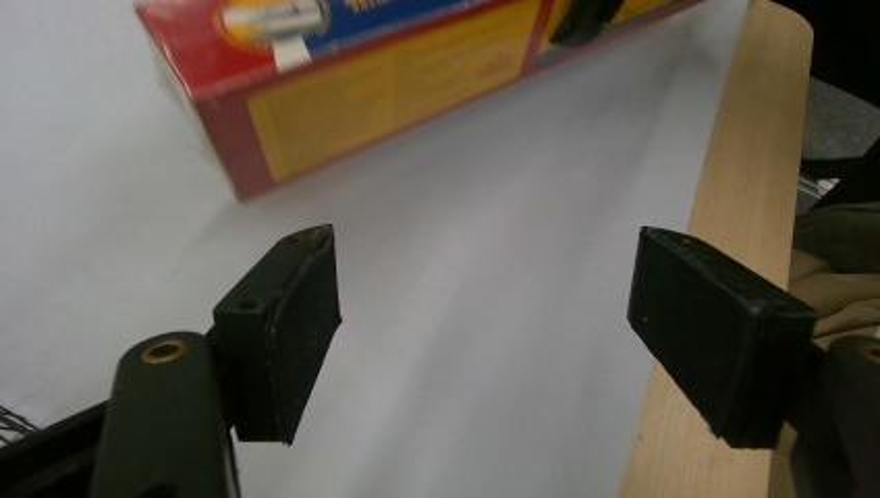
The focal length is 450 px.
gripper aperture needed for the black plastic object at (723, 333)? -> about 3.1 cm
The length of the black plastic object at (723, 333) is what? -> about 4.5 cm
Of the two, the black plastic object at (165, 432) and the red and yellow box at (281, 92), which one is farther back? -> the red and yellow box
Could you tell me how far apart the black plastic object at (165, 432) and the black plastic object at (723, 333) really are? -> about 10.4 cm
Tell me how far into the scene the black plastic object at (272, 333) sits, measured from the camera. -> about 8.7 cm
